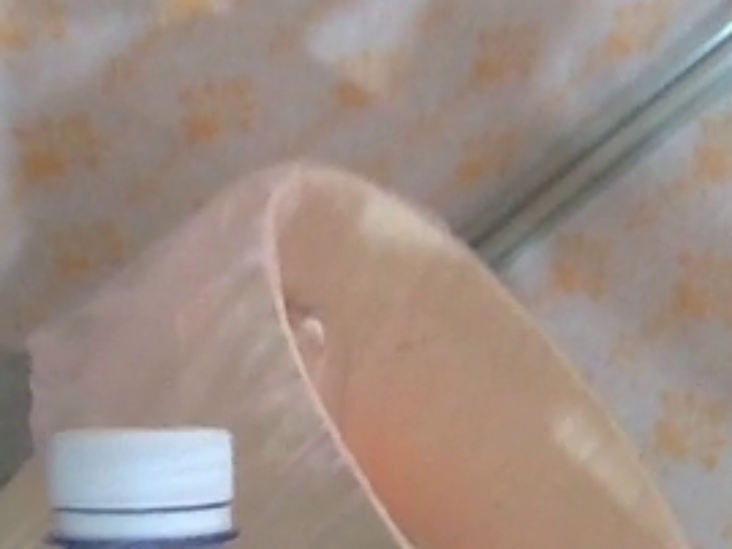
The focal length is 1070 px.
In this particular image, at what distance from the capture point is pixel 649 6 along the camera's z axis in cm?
72.0

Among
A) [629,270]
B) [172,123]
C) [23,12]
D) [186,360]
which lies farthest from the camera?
[629,270]

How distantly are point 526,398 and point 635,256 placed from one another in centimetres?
27.2

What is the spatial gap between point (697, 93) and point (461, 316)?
322mm

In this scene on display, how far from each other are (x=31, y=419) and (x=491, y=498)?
25.4 cm

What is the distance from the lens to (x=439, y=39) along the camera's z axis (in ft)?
2.159

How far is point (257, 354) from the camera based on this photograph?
0.318 metres

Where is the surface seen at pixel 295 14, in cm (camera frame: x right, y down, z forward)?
(-3.9, -13.8, 59.1)

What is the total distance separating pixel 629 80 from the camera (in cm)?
77.0

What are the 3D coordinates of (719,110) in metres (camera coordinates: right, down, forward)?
(0.236, -0.108, 0.765)

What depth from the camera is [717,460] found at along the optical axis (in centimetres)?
70.8

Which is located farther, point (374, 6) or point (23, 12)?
point (374, 6)

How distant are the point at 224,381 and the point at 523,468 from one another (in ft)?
0.839

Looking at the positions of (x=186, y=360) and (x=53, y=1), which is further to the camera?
(x=53, y=1)

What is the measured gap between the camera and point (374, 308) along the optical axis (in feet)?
1.683

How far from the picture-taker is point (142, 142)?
2.003 ft

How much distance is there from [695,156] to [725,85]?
1.92 inches

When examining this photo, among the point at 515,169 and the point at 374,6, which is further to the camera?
the point at 515,169

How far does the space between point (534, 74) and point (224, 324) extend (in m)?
0.448

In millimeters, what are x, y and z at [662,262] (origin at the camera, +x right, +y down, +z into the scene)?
(201, -6, 761)

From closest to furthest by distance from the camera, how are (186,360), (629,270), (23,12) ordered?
(186,360) → (23,12) → (629,270)

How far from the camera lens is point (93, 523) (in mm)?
169

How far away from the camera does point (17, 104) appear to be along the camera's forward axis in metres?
0.549
